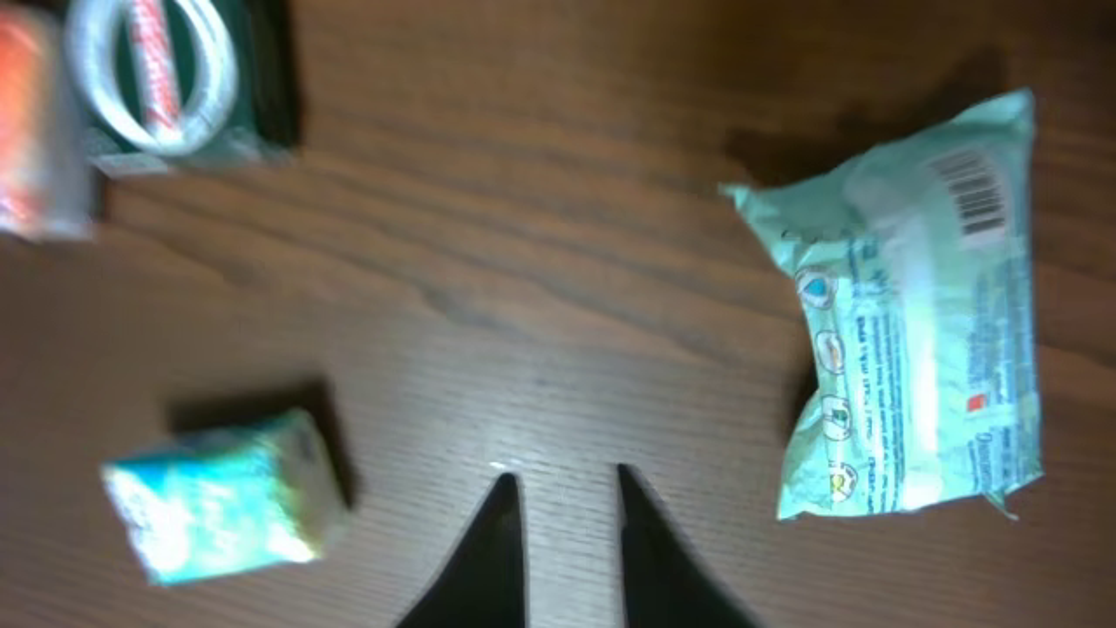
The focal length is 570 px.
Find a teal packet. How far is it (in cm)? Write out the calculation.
Position in the image: (897, 236)
Edge pixels: (878, 147), (892, 511)
Size in the image = sqrt((892 - 878)**2 + (511 - 147)**2) = 364 px
True size ~ 10.3 cm
Distance = focal length * true size / size in the image = 570 * 10.3 / 364 = 16.1 cm
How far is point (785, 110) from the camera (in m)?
0.179
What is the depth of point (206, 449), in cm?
20.1
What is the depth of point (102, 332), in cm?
23.0
